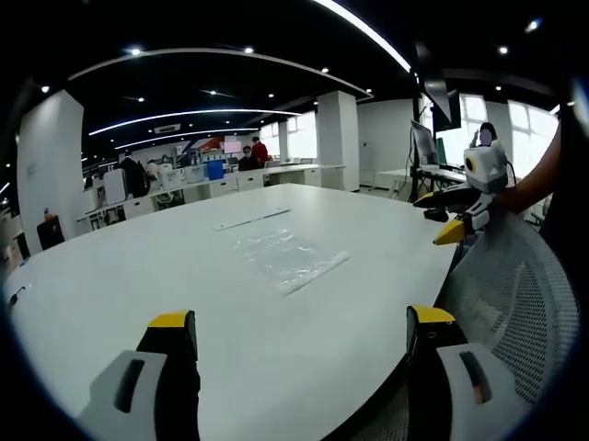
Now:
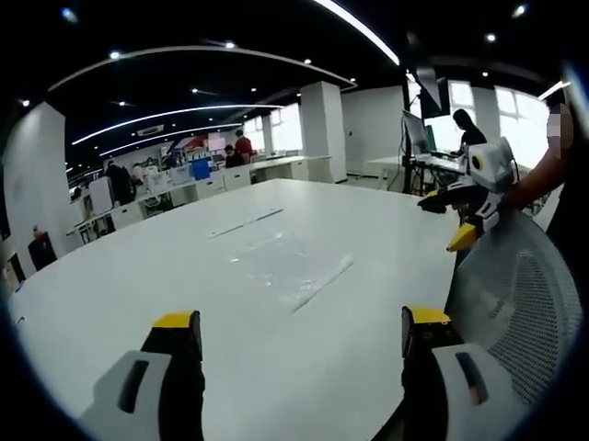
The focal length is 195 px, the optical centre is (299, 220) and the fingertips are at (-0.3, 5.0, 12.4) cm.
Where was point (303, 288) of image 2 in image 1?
[296, 277]
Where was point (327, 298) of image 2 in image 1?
[321, 286]
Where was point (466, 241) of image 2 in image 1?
[453, 235]
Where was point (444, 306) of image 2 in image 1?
[435, 301]
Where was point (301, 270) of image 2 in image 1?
[299, 262]
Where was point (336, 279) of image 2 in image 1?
[331, 271]
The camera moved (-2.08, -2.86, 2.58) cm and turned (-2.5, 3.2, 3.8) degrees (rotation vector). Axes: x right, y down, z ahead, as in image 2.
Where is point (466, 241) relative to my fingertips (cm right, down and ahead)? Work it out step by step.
In image 1: (453, 235)
Lens distortion: too large to triangulate
Depth ≈ 18.8 cm
Right of the camera ≈ 22.2 cm
Down from the camera ≈ 2.7 cm
Offset = (right, down, depth) − fingertips = (22.2, 2.7, 18.8) − (-0.3, 5.0, 12.4) = (22.5, -2.3, 6.4) cm
Is that point where the fingertips would close? no
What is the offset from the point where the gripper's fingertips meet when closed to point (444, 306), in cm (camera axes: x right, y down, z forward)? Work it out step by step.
In image 1: (435, 301)
Lens distortion: too large to triangulate
Depth ≈ 21.9 cm
Right of the camera ≈ 22.5 cm
Down from the camera ≈ 13.3 cm
Offset = (right, down, depth) − fingertips = (22.5, 13.3, 21.9) − (-0.3, 5.0, 12.4) = (22.8, 8.3, 9.5) cm
Is that point where the fingertips would close? no
